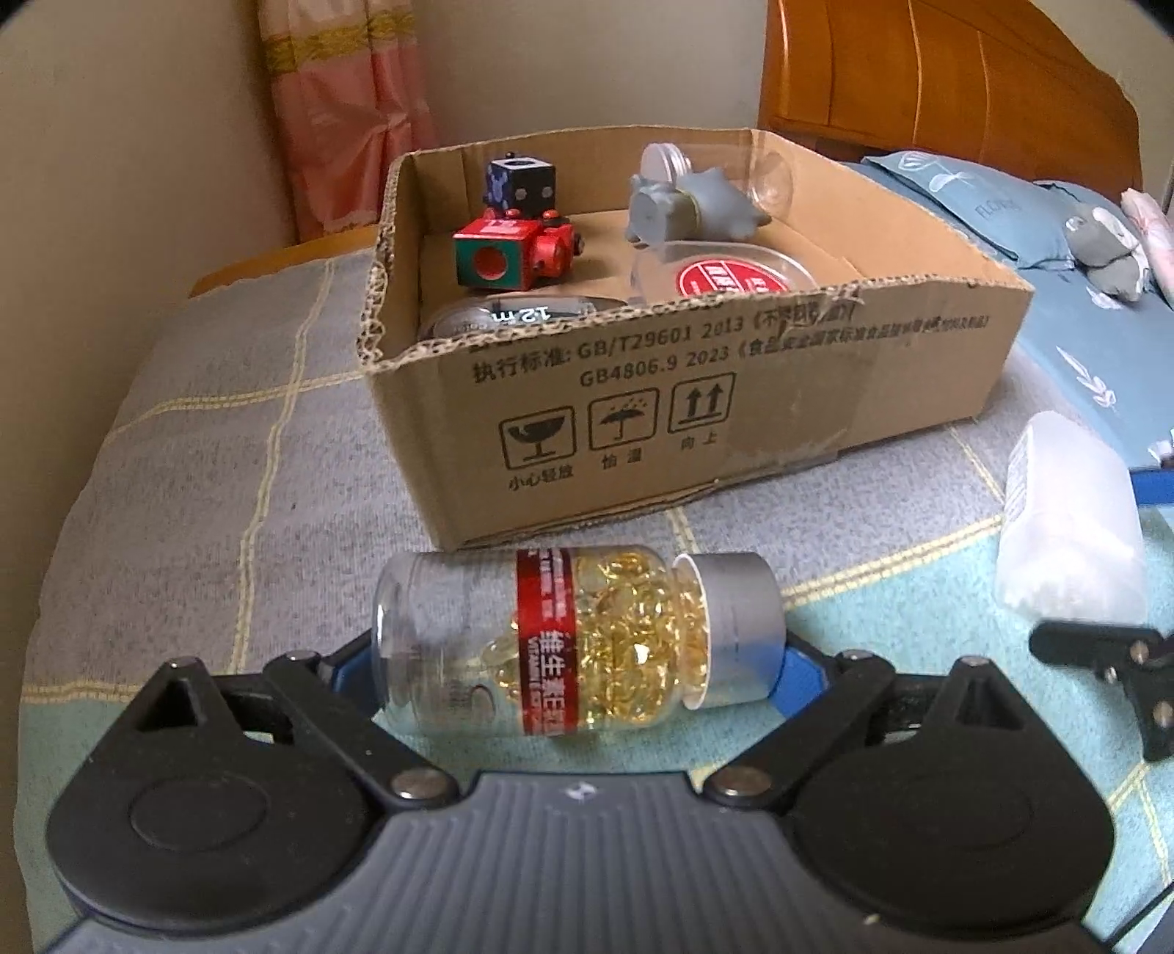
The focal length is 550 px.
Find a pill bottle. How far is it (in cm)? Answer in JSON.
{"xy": [585, 637], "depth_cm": 10.8}
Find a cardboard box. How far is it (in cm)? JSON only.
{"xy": [507, 435], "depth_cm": 14.2}
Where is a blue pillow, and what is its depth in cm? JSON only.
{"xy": [1000, 194], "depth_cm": 68.3}
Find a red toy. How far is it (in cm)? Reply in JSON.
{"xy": [503, 253], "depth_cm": 23.1}
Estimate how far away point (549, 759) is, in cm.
13.3
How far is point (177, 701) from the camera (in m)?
0.073
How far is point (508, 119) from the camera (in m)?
0.919
